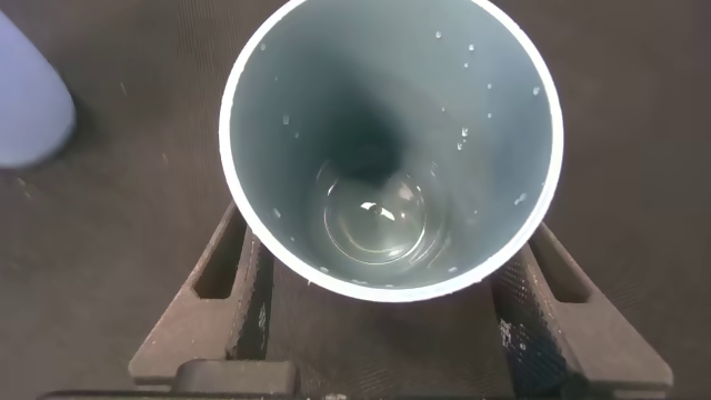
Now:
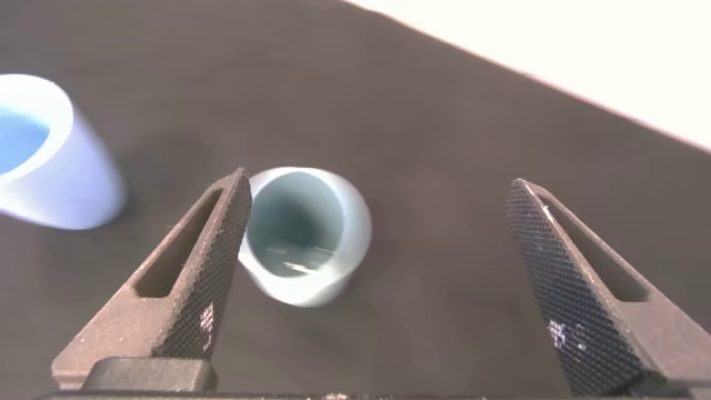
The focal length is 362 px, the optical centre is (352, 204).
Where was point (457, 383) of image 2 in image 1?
out of view
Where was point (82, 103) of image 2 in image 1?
out of view
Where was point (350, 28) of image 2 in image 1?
out of view
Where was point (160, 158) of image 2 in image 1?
[138, 49]
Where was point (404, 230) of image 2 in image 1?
hidden
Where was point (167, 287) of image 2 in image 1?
on the gripper
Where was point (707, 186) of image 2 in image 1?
out of view
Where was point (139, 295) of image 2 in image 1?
on the gripper
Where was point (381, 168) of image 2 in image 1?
hidden
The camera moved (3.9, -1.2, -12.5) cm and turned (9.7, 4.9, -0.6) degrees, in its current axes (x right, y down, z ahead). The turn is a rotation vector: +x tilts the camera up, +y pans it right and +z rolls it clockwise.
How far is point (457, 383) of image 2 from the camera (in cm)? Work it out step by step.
Match in image 1: out of view, so can't triangulate
Depth: about 28.1 cm
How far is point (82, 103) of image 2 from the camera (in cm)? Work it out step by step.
Match in image 1: out of view, so can't triangulate
Depth: about 33.7 cm
